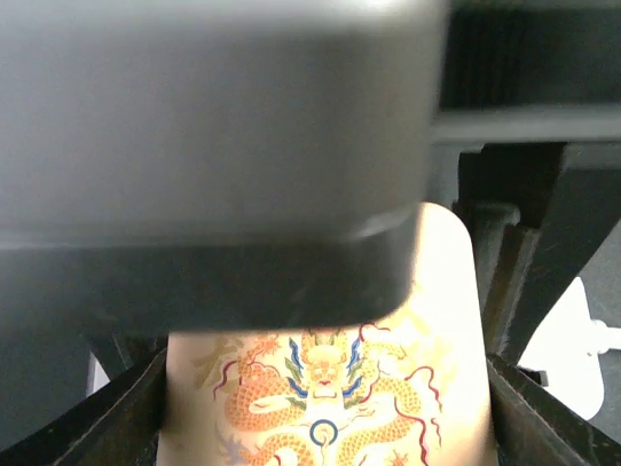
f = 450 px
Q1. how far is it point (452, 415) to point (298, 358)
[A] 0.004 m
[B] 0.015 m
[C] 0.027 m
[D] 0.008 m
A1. C

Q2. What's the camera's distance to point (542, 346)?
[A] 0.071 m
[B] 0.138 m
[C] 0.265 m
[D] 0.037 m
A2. B

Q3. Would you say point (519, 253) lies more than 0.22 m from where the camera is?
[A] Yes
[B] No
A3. B

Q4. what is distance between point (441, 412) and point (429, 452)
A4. 0.007 m

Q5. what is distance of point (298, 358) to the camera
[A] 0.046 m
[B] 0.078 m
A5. B

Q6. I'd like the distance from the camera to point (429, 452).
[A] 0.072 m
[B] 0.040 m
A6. A

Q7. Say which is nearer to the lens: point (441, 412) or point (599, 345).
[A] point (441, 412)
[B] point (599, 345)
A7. A

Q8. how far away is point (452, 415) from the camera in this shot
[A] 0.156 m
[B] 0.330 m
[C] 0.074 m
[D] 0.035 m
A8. C

